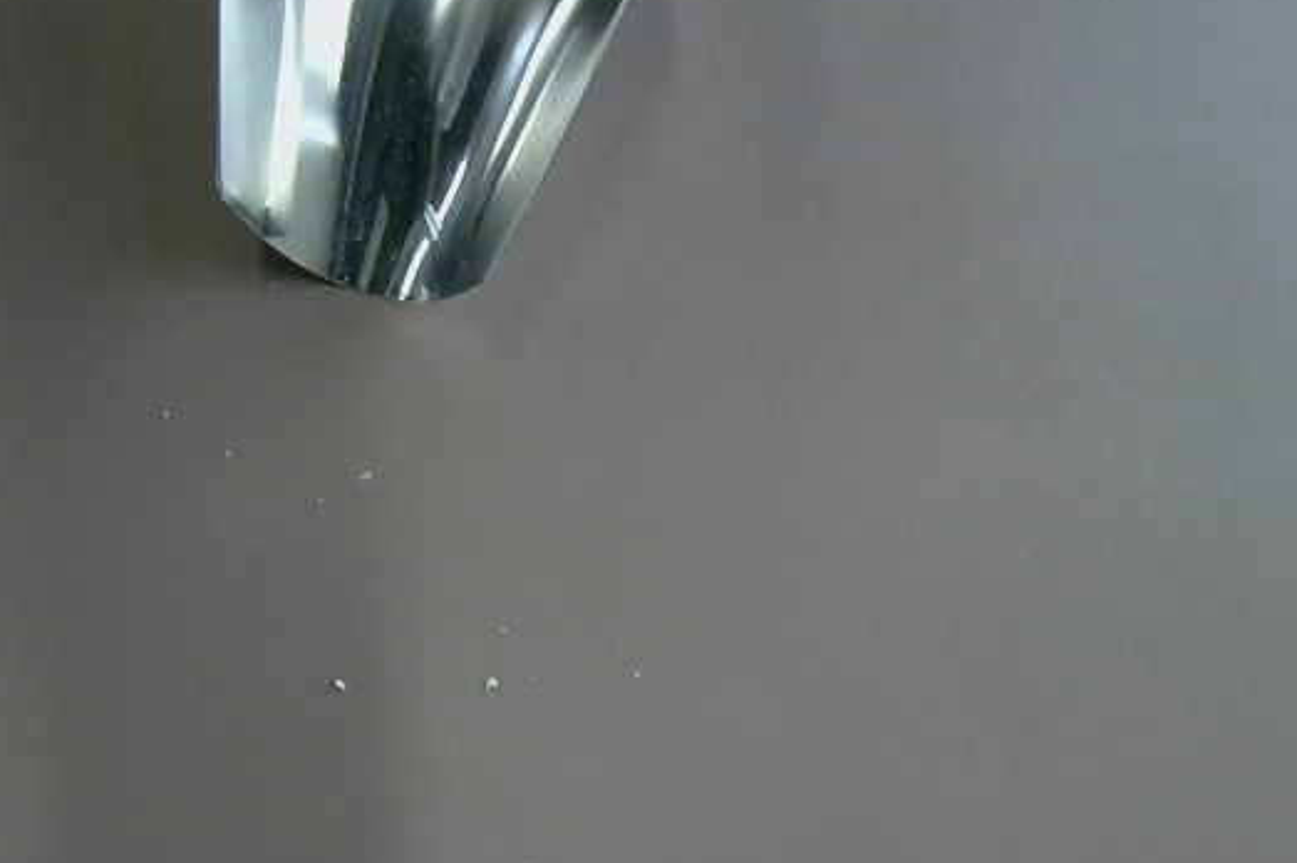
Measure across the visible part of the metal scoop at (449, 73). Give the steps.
True size ≈ 8.9 cm
Edge pixels: (216, 73), (593, 73)
Size in the image = 593 - 216 = 377 px
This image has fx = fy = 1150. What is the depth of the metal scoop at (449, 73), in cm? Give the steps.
Depth = focal length * true size / size in the image = 1150 * 8.9 / 377 = 27.1 cm
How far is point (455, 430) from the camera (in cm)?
29.6
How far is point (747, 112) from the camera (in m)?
0.290
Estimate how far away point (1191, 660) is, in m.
0.299
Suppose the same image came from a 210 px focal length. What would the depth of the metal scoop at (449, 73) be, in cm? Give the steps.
Depth = focal length * true size / size in the image = 210 * 8.9 / 377 = 5.0 cm
